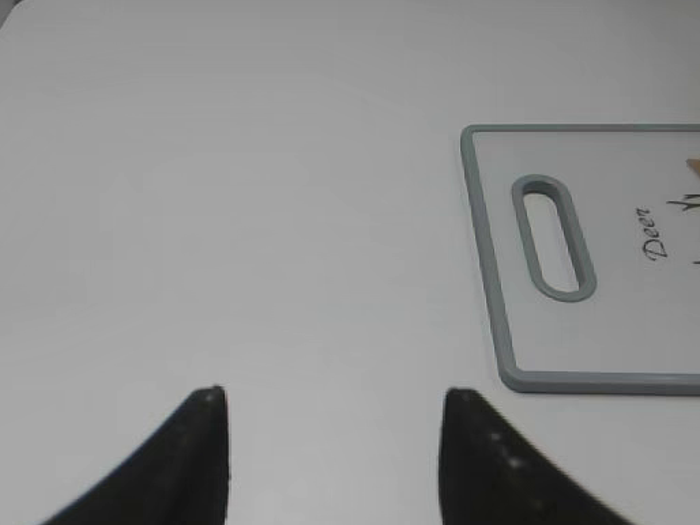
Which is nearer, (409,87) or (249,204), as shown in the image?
(249,204)

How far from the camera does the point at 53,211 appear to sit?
468mm

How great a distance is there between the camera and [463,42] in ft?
1.99

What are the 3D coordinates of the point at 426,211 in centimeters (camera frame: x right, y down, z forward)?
(5.4, -3.6, 47.2)

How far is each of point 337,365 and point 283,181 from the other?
162mm

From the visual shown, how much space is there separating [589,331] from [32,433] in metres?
0.32

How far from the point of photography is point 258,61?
58.7 cm

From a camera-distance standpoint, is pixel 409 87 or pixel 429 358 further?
pixel 409 87

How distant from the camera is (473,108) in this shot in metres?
0.55

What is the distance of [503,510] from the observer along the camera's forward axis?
0.10m

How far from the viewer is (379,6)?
0.65m

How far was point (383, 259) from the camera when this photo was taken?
1.454 feet

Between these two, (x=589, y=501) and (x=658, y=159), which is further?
(x=658, y=159)

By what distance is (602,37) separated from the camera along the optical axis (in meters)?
0.61

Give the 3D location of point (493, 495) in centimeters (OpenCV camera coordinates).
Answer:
(2.2, 3.6, 10.4)

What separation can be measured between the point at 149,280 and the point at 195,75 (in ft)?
0.74

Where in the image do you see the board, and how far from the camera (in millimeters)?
(617, 350), 395 millimeters

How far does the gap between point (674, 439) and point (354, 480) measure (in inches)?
6.79
